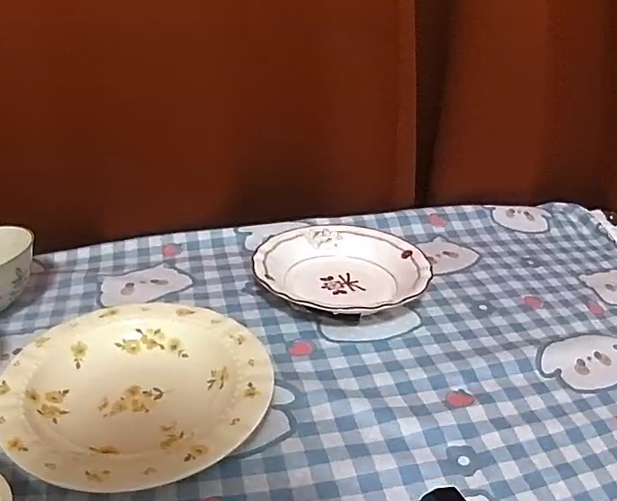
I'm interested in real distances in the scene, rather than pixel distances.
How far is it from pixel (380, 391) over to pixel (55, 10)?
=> A string stretched from pixel (380, 391) to pixel (55, 10) would measure 49.6 cm.
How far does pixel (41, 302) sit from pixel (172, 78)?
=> A straight line from pixel (172, 78) to pixel (41, 302) would be 28.7 cm long.
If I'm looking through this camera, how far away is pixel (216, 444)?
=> Along the camera's viewing axis, pixel (216, 444) is 31.3 cm out.
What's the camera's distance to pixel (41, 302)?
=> Judging by eye, pixel (41, 302) is 52.0 cm from the camera.
